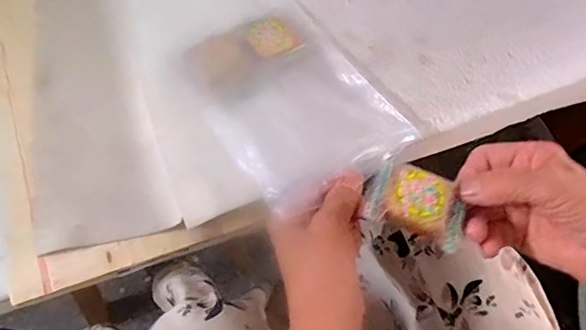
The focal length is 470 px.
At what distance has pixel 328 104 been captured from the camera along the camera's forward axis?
1.240 ft

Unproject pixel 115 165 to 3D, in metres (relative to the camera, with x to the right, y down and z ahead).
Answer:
(-0.156, 0.000, 0.416)

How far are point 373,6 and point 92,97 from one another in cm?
27.9

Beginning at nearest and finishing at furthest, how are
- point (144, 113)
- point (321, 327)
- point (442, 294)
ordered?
point (321, 327) < point (442, 294) < point (144, 113)

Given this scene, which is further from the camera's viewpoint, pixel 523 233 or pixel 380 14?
pixel 380 14

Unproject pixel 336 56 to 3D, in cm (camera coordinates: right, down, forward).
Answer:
(3.9, -9.8, 41.4)

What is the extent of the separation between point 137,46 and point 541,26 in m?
0.38

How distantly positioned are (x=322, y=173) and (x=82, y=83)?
260mm

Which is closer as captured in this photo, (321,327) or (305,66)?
(321,327)

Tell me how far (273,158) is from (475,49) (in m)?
0.22

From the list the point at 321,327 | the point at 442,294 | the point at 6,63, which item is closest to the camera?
the point at 321,327

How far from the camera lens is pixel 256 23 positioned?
0.42 meters

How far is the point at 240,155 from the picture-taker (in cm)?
35.3

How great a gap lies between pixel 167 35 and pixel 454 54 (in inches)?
10.39

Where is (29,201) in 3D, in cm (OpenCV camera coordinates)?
(-22.2, 3.0, 40.3)

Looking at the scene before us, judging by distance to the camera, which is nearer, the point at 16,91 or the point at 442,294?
the point at 442,294

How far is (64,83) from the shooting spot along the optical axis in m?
0.45

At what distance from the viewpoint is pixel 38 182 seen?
1.348 feet

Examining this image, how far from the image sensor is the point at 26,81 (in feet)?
1.48

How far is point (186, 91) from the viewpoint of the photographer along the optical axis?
39.6 cm

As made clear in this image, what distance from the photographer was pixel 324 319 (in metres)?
0.29

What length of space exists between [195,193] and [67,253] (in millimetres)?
120

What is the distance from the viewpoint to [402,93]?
0.40 metres
